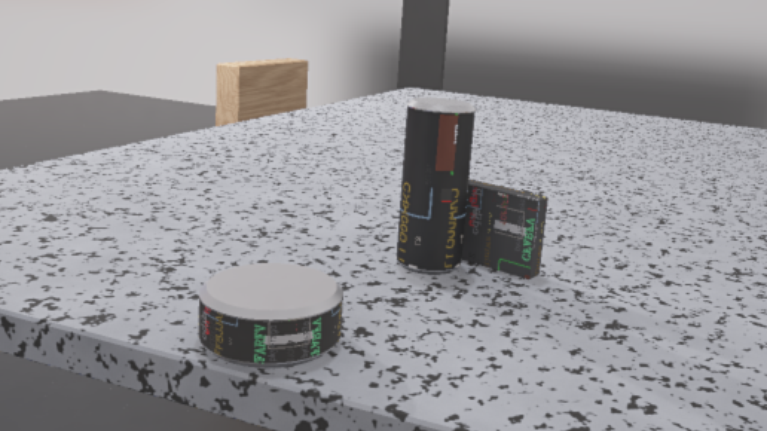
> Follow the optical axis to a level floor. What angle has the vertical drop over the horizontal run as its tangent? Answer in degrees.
16
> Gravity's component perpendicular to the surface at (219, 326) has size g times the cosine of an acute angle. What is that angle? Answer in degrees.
90
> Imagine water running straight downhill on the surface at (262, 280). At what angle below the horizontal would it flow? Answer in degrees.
0
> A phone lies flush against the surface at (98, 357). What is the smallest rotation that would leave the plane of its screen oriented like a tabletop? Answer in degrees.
90
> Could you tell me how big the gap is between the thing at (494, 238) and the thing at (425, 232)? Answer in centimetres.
0.6
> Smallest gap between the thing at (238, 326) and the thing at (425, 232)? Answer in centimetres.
11.4
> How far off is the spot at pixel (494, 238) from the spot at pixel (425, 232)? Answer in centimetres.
6.4
